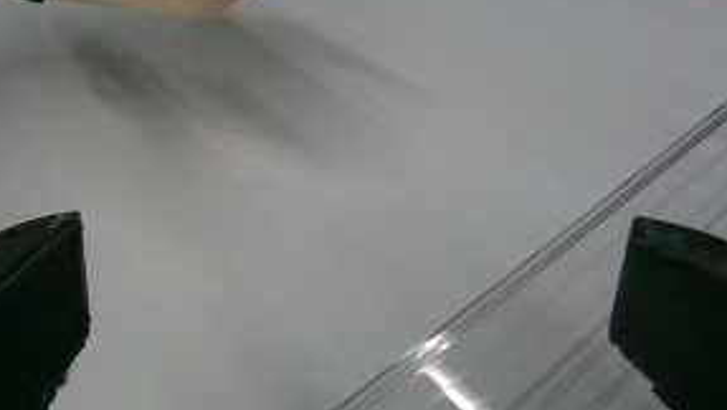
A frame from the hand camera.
Q1. distance camera the spot at (492, 388)
I need it in cm. Just the number.
A1. 18.0

Q2. What's the distance to the spot at (500, 332) from the camera position in cm? Just the number.
A2. 19.2

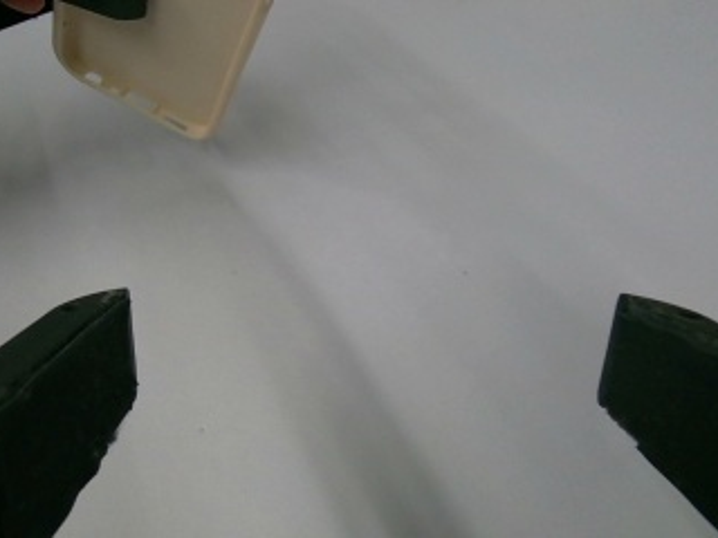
Q3. distance camera the spot at (176, 332)
I need it in cm. Just the number.
A3. 21.3

Q4. What's the distance to the spot at (422, 131) from the camera position in cm? Just the number.
A4. 26.3

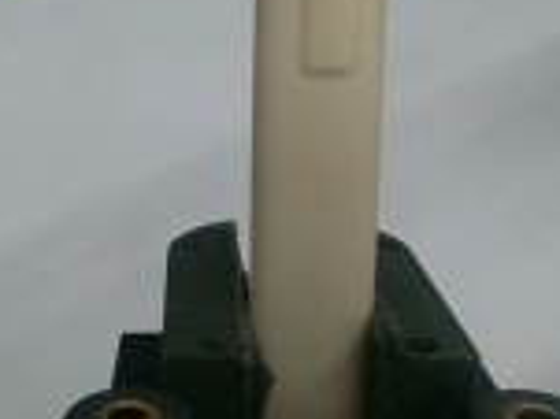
Q5. distance camera the spot at (372, 357)
I need it in cm. Just the number.
A5. 8.2

Q6. What's the distance to the spot at (83, 64) from the camera position in cm? Just the number.
A6. 33.3

